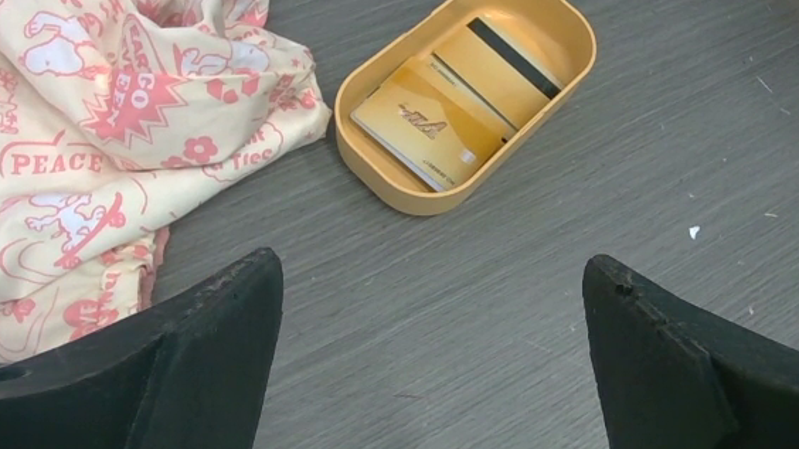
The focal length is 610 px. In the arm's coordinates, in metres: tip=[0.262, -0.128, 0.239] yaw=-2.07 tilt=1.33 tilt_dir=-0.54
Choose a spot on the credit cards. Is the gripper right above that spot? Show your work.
Credit cards: pixel (465, 99)
Going straight down, the gripper lands at: (376, 389)
Error right in the image ≈ 0.050 m
Error up in the image ≈ 0.186 m
Image right, in the arm's axes = (cos(yaw), sin(yaw)) = (cos(-2.07), sin(-2.07)) = (-0.479, -0.878)
Image up, in the arm's axes = (-sin(yaw), cos(yaw)) = (0.878, -0.479)
Move = error right × image right + error up × image up = 0.050 × (-0.479, -0.878) + 0.186 × (0.878, -0.479) = (0.139, -0.133) m
New position = tip + move = (0.262, -0.128) + (0.139, -0.133) = (0.401, -0.261) m
Distance to move = √(0.139² + (-0.133)²) = 0.192 m
Lined up (within 0.02 m)? 0.192 ≥ 0.02, so no
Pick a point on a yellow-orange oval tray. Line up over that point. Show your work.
Yellow-orange oval tray: pixel (421, 200)
Going straight down, the gripper lands at: (376, 389)
Error right in the image ≈ 0.021 m
Error up in the image ≈ 0.102 m
Image right, in the arm's axes = (cos(yaw), sin(yaw)) = (cos(-2.07), sin(-2.07)) = (-0.479, -0.878)
Image up, in the arm's axes = (-sin(yaw), cos(yaw)) = (0.878, -0.479)
Move = error right × image right + error up × image up = 0.021 × (-0.479, -0.878) + 0.102 × (0.878, -0.479) = (0.079, -0.067) m
New position = tip + move = (0.262, -0.128) + (0.079, -0.067) = (0.341, -0.195) m
Distance to move = √(0.079² + (-0.067)²) = 0.104 m
Already lined up (within 0.02 m)? 0.104 ≥ 0.02, so no
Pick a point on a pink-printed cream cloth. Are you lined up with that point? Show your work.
Pink-printed cream cloth: pixel (10, 85)
Going straight down, the gripper lands at: (376, 389)
Error right in the image ≈ -0.214 m
Error up in the image ≈ 0.150 m
Image right, in the arm's axes = (cos(yaw), sin(yaw)) = (cos(-2.07), sin(-2.07)) = (-0.479, -0.878)
Image up, in the arm's axes = (-sin(yaw), cos(yaw)) = (0.878, -0.479)
Move = error right × image right + error up × image up = -0.214 × (-0.479, -0.878) + 0.150 × (0.878, -0.479) = (0.234, 0.116) m
New position = tip + move = (0.262, -0.128) + (0.234, 0.116) = (0.496, -0.012) m
Distance to move = √(0.234² + 0.116²) = 0.261 m
Lined up (within 0.02 m)? 0.261 ≥ 0.02, so no
